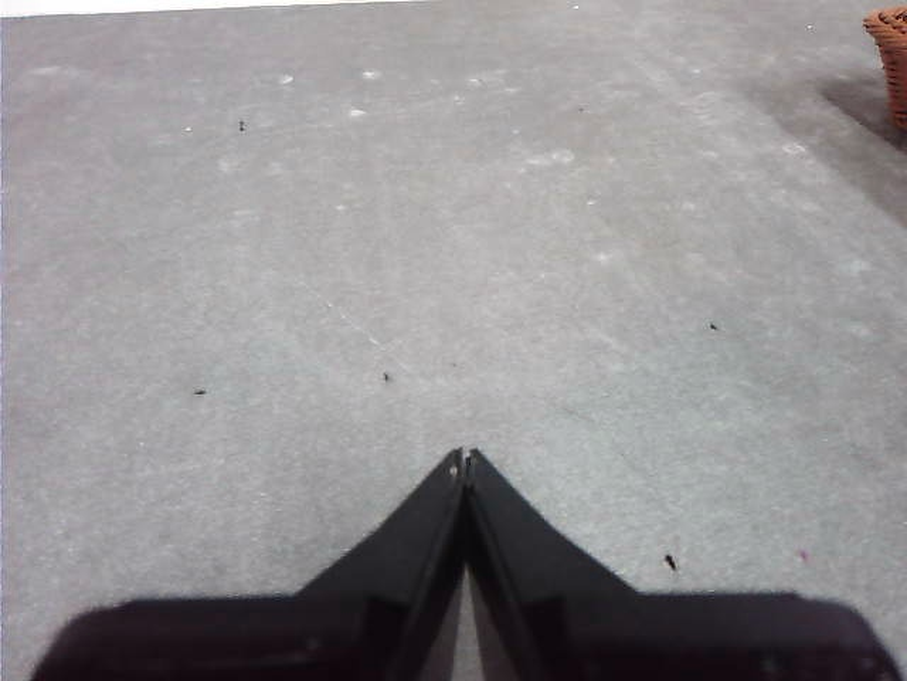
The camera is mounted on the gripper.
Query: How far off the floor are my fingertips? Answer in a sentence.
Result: The drop is 8.0cm.
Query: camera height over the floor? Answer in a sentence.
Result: It's 18.9cm up.
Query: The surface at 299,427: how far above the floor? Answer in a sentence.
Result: It's 0.0cm up.
